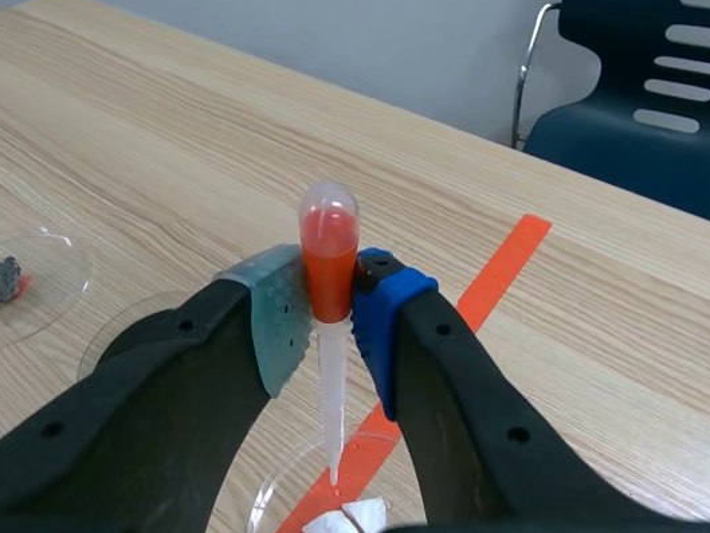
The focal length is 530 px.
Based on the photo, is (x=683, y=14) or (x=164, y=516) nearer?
(x=164, y=516)

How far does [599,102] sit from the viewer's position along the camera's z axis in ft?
3.05

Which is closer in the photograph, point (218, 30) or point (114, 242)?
point (114, 242)

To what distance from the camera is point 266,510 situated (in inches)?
9.27

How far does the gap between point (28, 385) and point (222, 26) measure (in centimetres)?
83.5

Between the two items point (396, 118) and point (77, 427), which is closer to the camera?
point (77, 427)

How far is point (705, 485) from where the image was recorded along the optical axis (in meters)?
0.23

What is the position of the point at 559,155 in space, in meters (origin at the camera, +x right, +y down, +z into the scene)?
(0.346, -0.189, 0.869)

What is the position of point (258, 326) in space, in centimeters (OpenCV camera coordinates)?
(-1.8, 1.1, 10.0)

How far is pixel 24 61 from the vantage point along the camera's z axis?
20.92 inches

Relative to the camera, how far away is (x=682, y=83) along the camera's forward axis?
2.751 feet

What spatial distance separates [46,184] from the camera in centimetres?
39.9

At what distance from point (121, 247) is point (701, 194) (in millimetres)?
831

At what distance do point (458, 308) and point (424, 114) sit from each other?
0.83 m

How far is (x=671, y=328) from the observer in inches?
11.39

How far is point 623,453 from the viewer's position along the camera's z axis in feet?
0.80

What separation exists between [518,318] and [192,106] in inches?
13.12
